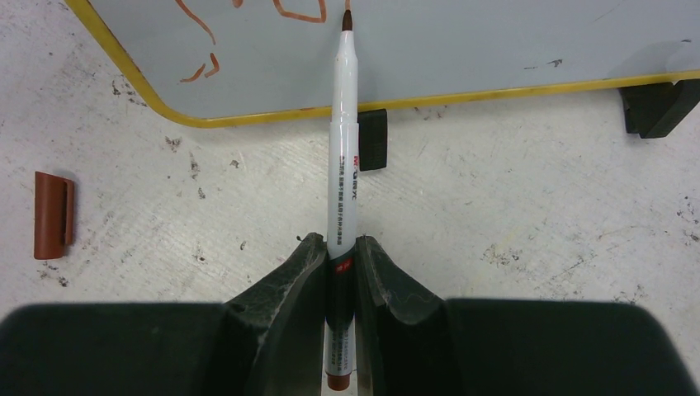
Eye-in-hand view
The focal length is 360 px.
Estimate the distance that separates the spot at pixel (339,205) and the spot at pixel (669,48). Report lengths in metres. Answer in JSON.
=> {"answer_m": 0.161}
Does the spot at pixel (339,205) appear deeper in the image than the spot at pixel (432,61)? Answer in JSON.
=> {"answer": false}
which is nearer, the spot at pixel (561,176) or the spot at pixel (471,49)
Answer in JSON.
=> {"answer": "spot at pixel (471,49)"}
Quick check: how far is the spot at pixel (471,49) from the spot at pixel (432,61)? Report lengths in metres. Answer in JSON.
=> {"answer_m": 0.016}
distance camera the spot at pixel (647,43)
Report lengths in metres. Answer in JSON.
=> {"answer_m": 0.150}
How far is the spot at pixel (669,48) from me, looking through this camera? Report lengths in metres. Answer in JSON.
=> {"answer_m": 0.154}
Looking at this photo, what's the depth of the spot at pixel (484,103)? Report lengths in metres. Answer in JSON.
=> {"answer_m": 0.185}
